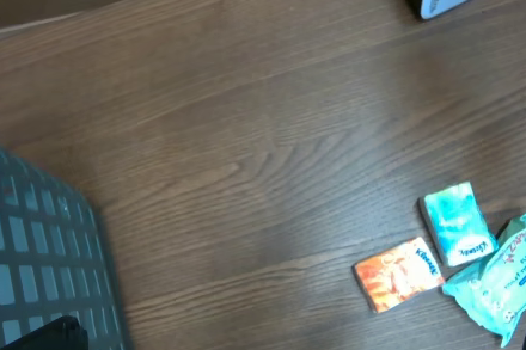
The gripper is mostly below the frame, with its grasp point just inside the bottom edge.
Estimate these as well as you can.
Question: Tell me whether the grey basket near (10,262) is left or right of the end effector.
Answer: left

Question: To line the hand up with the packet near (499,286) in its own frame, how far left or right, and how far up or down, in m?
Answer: right: 0.198 m, down: 0.162 m

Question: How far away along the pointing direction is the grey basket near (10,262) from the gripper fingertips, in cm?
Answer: ~13.9 cm

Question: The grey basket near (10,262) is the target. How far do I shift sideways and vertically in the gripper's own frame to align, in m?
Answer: left: 0.186 m, down: 0.075 m

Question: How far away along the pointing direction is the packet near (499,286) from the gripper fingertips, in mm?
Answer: ~225 mm

